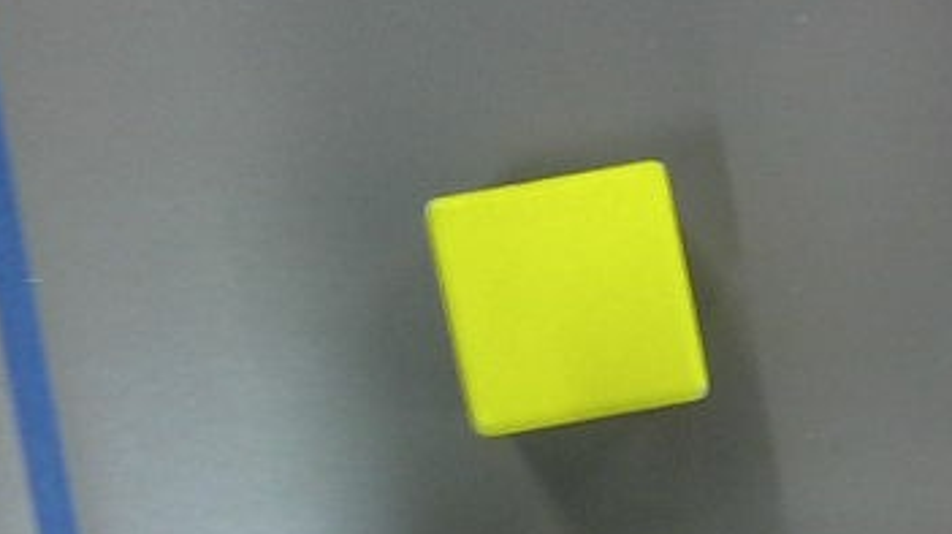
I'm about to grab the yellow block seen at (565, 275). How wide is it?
5.4 cm
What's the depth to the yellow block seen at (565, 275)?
28.2 cm
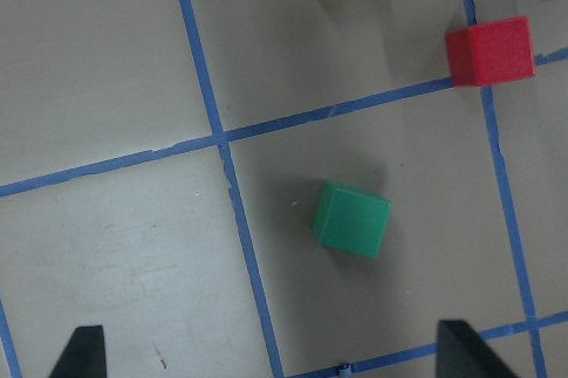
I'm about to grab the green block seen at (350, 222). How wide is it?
5.8 cm
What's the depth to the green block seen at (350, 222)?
44.7 cm
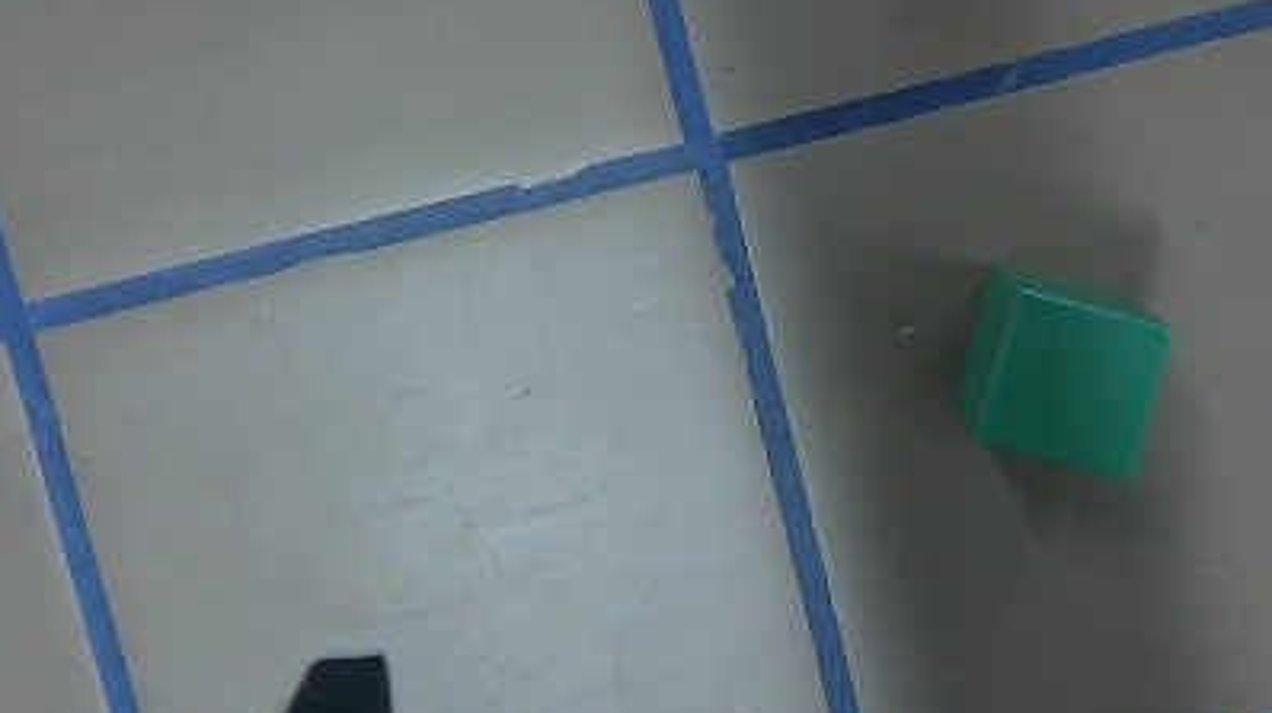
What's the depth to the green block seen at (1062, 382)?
44.6 cm
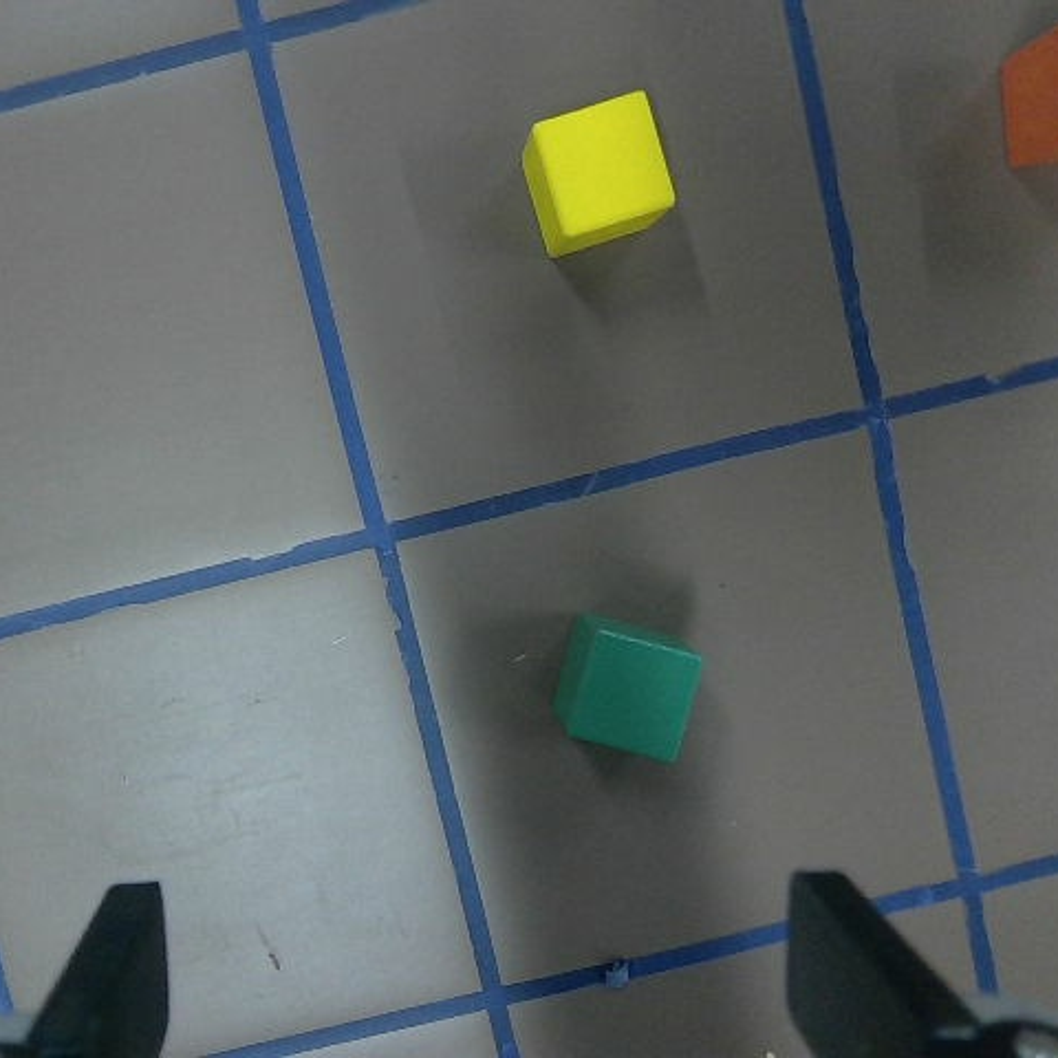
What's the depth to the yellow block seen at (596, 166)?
42.7 cm
